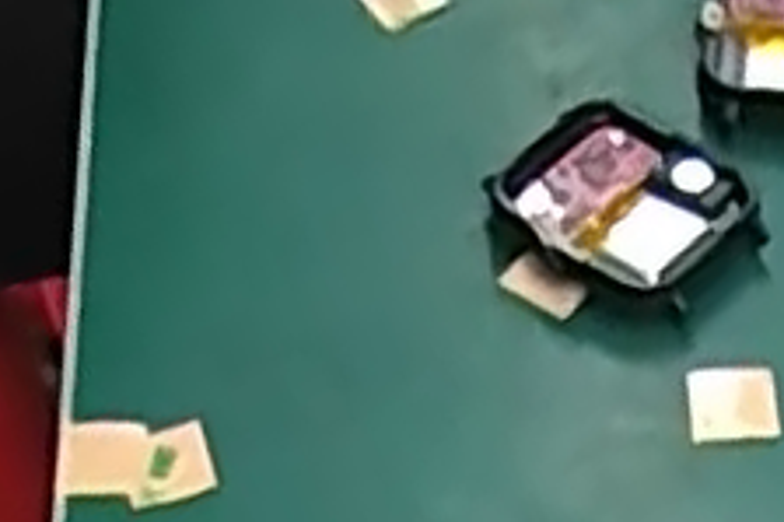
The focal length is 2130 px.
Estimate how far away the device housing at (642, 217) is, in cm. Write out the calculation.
Endpoints: (541, 133), (764, 244)
Real size ≈ 4.7 cm
Size in the image = √((764 − 541)² + (244 − 133)²) = 249 px
Distance = focal length × real size ÷ size in the image = 2130 × 4.7 ÷ 249 = 40.2 cm
